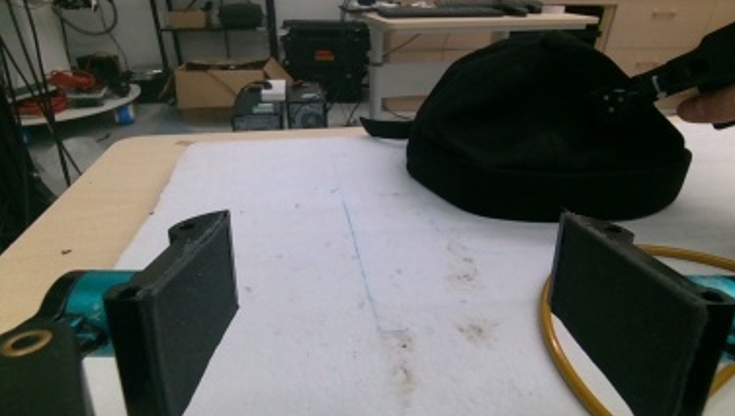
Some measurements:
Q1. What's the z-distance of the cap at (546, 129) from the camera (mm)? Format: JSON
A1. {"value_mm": 287}

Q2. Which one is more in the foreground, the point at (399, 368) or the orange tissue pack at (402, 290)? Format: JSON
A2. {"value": null}

